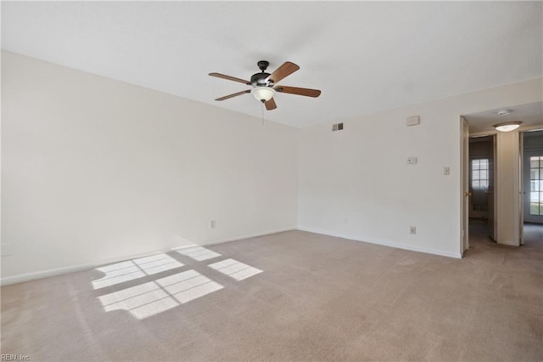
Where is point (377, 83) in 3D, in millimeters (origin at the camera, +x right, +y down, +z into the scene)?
(1430, -1305, 3248)

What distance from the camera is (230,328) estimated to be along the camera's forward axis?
73.2 inches

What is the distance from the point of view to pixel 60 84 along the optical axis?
2.87 meters

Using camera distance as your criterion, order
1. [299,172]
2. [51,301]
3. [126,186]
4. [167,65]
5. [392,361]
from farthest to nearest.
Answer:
[299,172] → [126,186] → [167,65] → [51,301] → [392,361]

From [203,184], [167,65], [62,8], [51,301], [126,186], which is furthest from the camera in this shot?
[203,184]

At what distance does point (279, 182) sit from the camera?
5484 millimetres

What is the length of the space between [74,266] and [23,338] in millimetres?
1415

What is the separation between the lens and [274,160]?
5.37 metres

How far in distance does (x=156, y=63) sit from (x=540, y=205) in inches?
379

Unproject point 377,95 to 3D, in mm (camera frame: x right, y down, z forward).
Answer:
(1610, -1300, 3688)

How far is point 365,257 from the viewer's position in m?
3.64

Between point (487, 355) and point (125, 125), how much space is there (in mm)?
4300

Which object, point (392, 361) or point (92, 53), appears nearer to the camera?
point (392, 361)

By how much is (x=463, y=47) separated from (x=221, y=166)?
363 cm

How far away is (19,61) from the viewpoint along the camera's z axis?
263 centimetres

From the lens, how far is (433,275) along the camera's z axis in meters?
2.92

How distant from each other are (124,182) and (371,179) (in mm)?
4116

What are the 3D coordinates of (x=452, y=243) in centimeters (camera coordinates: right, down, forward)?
(274, 94, 366)

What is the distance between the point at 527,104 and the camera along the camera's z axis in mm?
3125

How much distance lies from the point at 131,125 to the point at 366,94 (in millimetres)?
3451

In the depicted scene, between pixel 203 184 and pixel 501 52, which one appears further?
pixel 203 184

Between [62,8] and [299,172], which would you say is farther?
[299,172]

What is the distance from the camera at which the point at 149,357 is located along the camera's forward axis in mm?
1541
